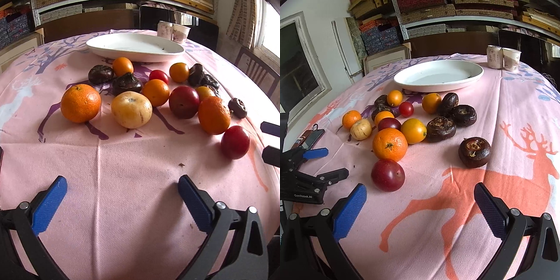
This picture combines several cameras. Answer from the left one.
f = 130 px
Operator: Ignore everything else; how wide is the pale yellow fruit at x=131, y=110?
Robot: about 4.0 cm
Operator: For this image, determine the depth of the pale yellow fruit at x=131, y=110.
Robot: about 12.4 cm
